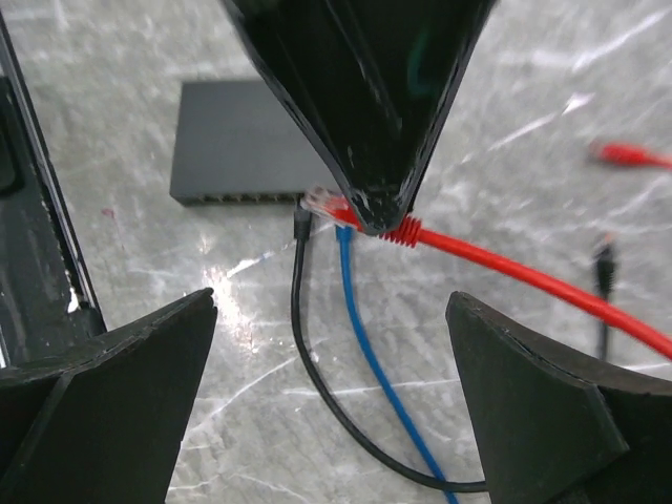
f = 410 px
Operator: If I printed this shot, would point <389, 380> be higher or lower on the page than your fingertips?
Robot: lower
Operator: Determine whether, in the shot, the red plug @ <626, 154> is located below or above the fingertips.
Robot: above
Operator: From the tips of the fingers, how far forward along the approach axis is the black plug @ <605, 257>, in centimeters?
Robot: 11.2
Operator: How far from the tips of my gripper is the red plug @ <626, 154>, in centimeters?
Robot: 29.8
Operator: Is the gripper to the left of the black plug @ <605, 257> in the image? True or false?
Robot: true
